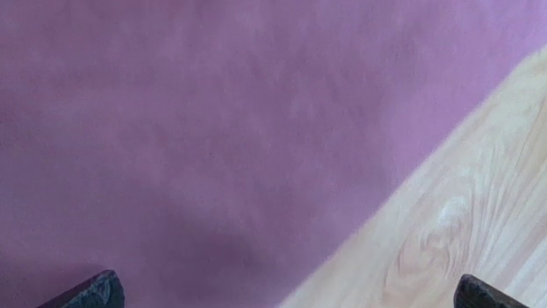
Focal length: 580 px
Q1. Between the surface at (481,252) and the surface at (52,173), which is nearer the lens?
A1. the surface at (52,173)

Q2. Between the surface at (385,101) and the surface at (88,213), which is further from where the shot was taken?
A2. the surface at (385,101)

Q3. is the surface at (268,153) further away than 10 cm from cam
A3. yes

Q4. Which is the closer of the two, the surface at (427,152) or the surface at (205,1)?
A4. the surface at (205,1)

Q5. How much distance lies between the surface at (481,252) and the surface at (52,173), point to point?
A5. about 15.7 cm

